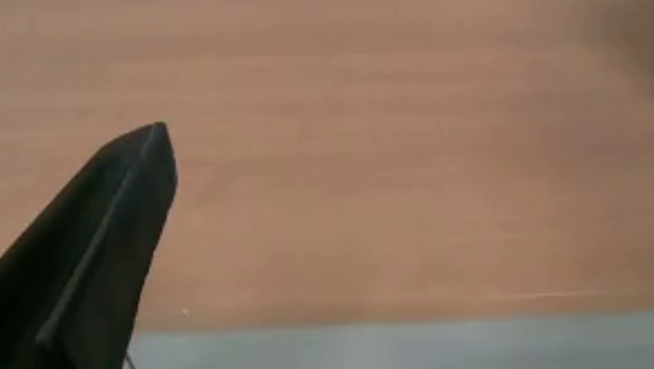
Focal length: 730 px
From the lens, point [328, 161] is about 473mm away.
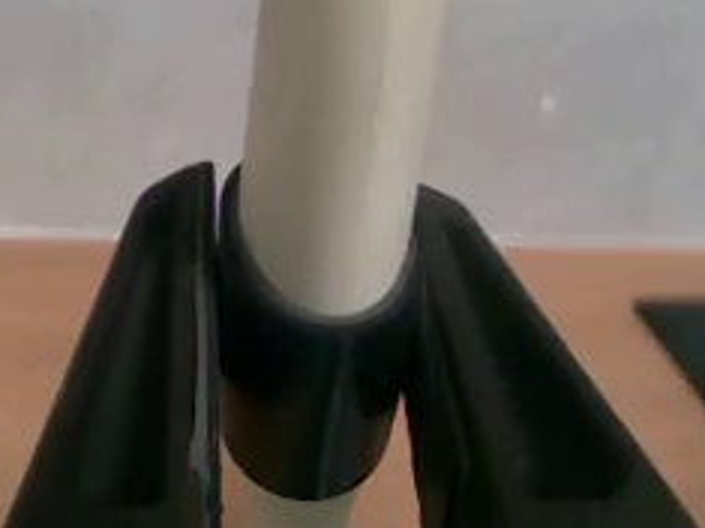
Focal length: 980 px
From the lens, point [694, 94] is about 799mm away.
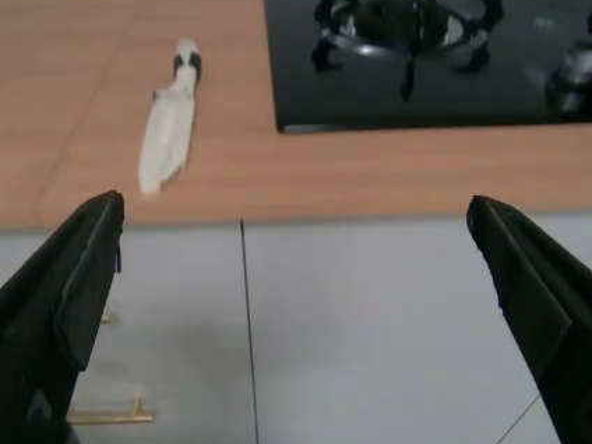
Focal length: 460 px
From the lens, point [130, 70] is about 491mm away.
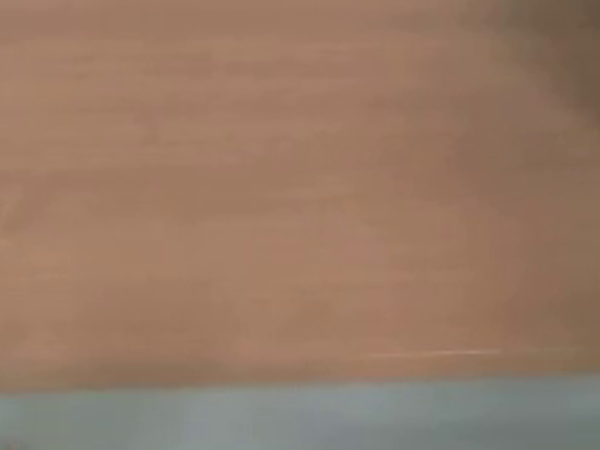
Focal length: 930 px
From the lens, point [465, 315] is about 408mm away.
